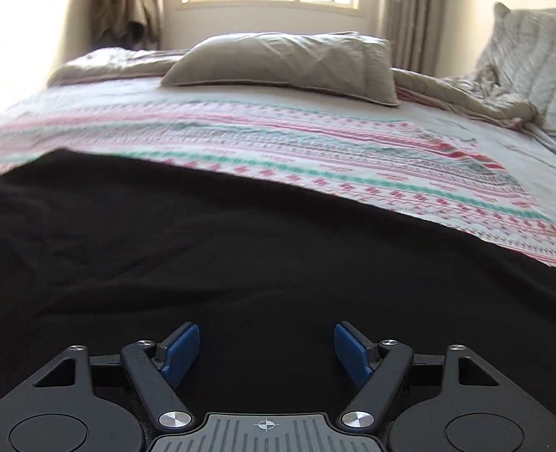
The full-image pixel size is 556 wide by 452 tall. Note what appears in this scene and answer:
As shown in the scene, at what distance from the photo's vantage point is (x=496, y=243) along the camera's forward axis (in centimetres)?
25.0

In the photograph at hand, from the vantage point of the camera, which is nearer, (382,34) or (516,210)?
(516,210)

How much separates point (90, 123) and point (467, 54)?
214.4cm

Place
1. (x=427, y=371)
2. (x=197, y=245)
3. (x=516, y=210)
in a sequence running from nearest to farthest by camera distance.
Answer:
1. (x=427, y=371)
2. (x=197, y=245)
3. (x=516, y=210)

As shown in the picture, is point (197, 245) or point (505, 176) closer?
point (197, 245)

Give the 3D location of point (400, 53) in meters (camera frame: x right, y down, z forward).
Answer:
(0.912, -1.301, 1.950)

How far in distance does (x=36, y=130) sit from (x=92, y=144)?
263 mm

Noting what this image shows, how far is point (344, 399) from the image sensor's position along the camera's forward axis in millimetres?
126

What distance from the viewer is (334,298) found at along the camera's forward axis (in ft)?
0.58

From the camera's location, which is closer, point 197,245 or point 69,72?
point 197,245

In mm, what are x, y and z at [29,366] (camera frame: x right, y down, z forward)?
(-134, 72, 115)

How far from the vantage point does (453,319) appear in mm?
167

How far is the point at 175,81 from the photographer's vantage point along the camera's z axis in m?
0.79

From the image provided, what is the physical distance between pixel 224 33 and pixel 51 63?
131.5cm

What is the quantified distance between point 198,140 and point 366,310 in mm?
322

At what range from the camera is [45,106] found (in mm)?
700

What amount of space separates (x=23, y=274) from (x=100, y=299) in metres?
0.07

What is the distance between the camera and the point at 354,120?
1.819 ft

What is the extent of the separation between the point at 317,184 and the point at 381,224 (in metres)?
0.10

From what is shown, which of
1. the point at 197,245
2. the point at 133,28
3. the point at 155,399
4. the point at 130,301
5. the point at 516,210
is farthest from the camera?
the point at 133,28

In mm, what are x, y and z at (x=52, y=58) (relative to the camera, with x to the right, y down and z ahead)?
(-1523, -1204, 1497)

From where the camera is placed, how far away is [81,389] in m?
0.06

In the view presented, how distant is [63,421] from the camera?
0.145 ft
